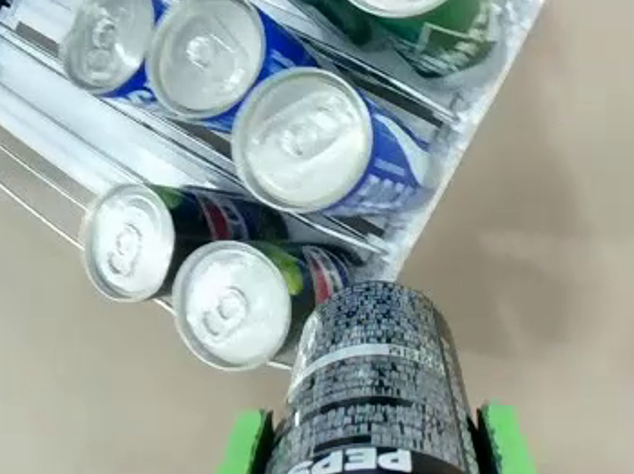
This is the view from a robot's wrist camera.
<question>Please estimate how far the black Pepsi can near (372, 451) lies from the surface at (104, 353).
a. 24.9cm
b. 11.7cm
c. 17.0cm
d. 36.4cm</question>
<answer>d. 36.4cm</answer>
<question>Could you check if the dispenser near (51, 15) is closer to the camera than 90cm?
a. Yes
b. No</question>
<answer>a. Yes</answer>
<question>How far apart are the dispenser near (51, 15) and the surface at (292, 62) in real space, point to point?
a. 6.1cm
b. 13.3cm
c. 29.1cm</question>
<answer>c. 29.1cm</answer>
<question>From the camera, how far is the black Pepsi can near (372, 451)?
a. 11.1cm
b. 6.0cm</question>
<answer>a. 11.1cm</answer>
<question>Tell me if the surface at (457, 395) is nearer to the camera than 10cm.
a. No
b. Yes</question>
<answer>a. No</answer>
<question>How far back is the surface at (29, 6) relative to the surface at (252, 55), as seen by the camera?
a. 22.0cm
b. 48.2cm</question>
<answer>a. 22.0cm</answer>
<question>Estimate how far the surface at (22, 413) lies from the surface at (29, 6) in the physical scene.
a. 31.8cm
b. 49.8cm</question>
<answer>a. 31.8cm</answer>
